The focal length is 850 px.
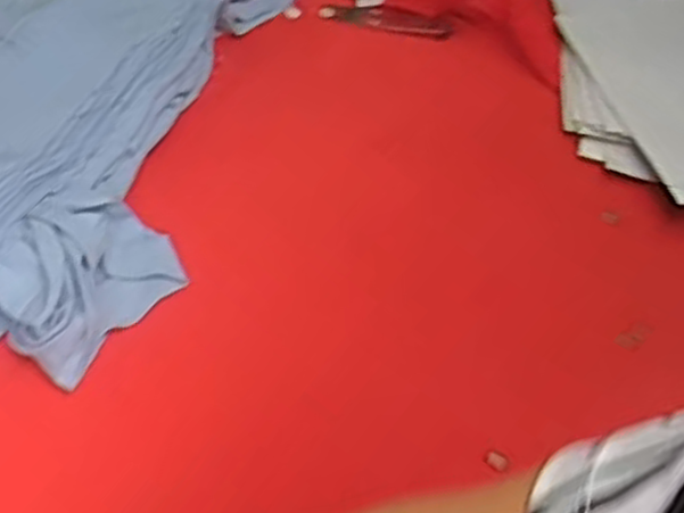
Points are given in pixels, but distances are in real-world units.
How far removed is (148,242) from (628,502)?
32.6 cm

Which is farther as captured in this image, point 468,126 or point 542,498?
point 468,126

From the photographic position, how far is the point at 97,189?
19.08 inches

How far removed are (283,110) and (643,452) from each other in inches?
17.45

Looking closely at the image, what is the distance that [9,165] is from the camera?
0.46 metres

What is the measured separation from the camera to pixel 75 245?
43.5 cm

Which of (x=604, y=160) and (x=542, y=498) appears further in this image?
(x=604, y=160)

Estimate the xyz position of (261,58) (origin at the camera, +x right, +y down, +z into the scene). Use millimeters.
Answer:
(-62, -152, 639)

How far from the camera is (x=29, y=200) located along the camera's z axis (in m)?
0.45

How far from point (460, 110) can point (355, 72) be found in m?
0.09

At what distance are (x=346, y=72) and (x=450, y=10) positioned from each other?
10.0 centimetres

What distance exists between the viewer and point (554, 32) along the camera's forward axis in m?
0.68

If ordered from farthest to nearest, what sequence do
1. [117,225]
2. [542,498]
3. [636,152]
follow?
1. [636,152]
2. [117,225]
3. [542,498]

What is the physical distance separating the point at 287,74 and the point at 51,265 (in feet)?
0.91

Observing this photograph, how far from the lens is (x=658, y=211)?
56.5 centimetres

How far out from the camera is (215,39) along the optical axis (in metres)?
0.62

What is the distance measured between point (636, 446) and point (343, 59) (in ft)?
1.56

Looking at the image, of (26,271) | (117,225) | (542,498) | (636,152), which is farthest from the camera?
(636,152)

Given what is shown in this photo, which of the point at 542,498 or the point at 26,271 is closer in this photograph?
the point at 542,498

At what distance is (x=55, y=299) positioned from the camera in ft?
1.39

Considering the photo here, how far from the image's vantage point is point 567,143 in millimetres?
609

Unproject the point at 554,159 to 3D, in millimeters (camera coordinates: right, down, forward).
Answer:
(145, -68, 605)

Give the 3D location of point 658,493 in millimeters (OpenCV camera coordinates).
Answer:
(73, 55, 214)
